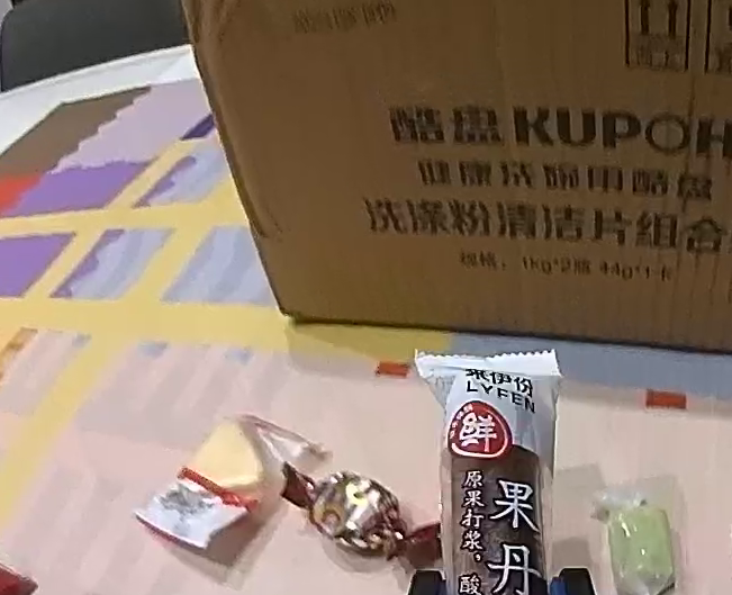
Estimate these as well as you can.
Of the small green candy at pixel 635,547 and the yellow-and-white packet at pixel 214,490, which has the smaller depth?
the small green candy
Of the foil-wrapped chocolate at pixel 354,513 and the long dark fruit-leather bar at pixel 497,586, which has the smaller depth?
the long dark fruit-leather bar
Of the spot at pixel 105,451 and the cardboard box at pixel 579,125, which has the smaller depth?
the cardboard box at pixel 579,125
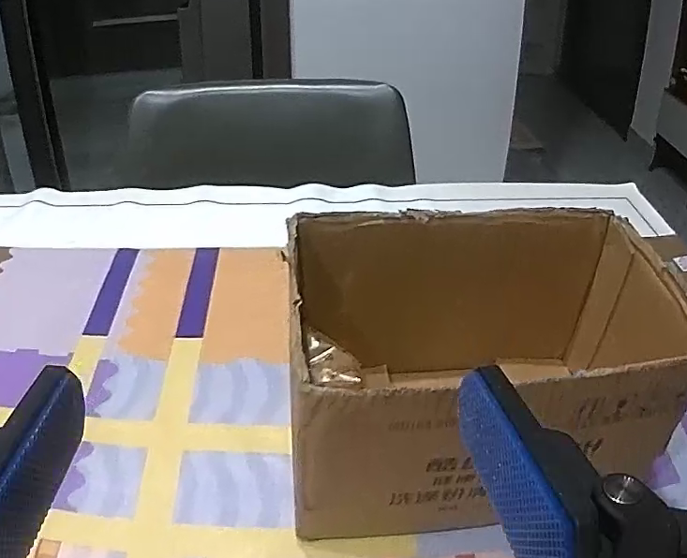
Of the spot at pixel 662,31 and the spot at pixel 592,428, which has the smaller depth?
the spot at pixel 592,428
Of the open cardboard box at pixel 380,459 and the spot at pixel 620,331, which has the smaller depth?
the open cardboard box at pixel 380,459
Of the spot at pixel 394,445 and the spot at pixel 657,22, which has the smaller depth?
the spot at pixel 394,445
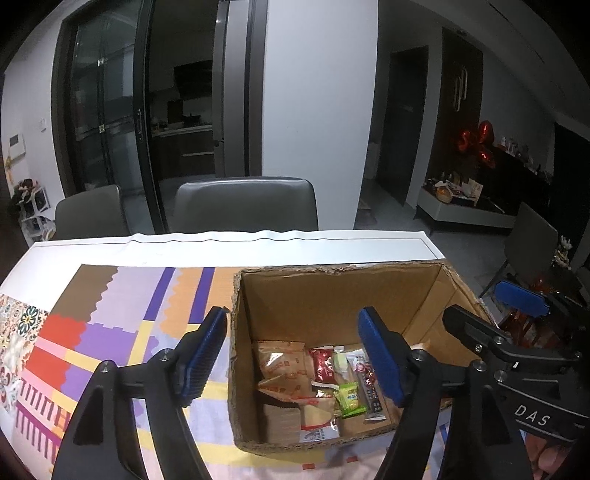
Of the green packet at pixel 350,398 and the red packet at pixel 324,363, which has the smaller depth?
the green packet
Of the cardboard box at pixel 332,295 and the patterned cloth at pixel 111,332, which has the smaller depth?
the cardboard box
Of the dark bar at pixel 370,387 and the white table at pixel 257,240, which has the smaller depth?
the dark bar
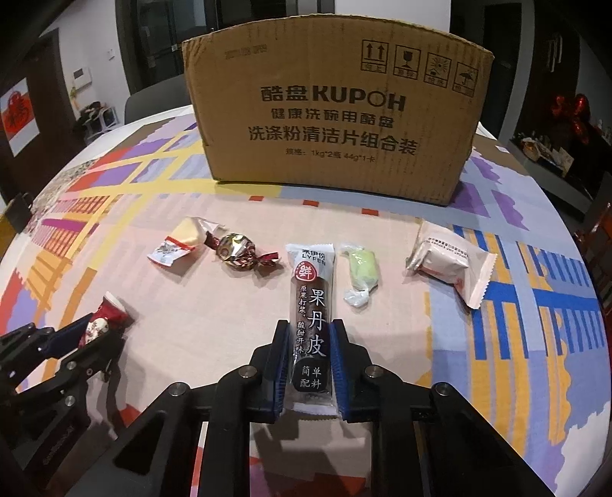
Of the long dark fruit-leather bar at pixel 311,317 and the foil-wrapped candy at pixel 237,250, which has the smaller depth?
the long dark fruit-leather bar
